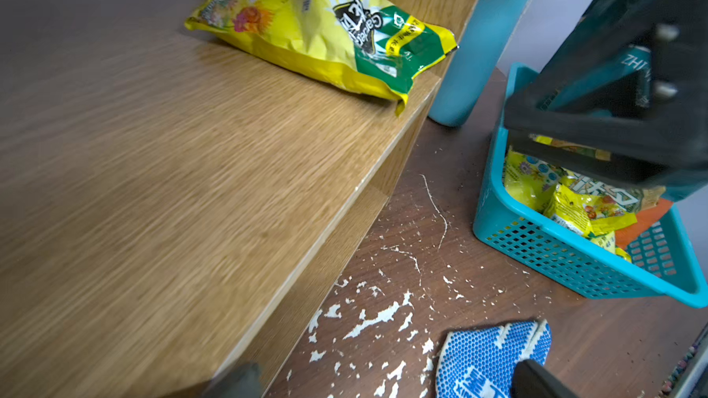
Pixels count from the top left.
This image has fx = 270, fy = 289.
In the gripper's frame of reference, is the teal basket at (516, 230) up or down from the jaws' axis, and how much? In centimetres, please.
Move 6.0 cm down.

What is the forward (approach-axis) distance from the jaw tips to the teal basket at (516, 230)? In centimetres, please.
The teal basket is 21.4 cm ahead.

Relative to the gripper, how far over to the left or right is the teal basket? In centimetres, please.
Best guess: 15.9 cm right.

